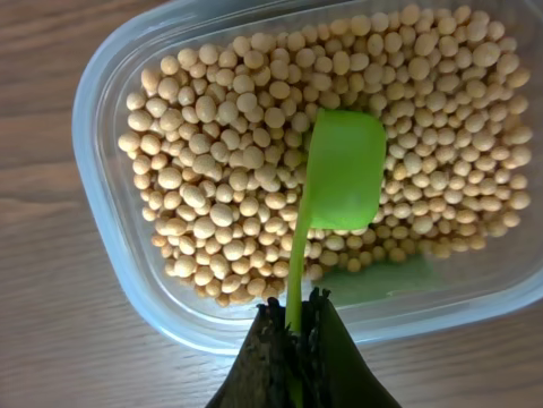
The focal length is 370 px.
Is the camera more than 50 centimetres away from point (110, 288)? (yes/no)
No.
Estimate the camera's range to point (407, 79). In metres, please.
0.125
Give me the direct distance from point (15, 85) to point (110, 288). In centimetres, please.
11.4
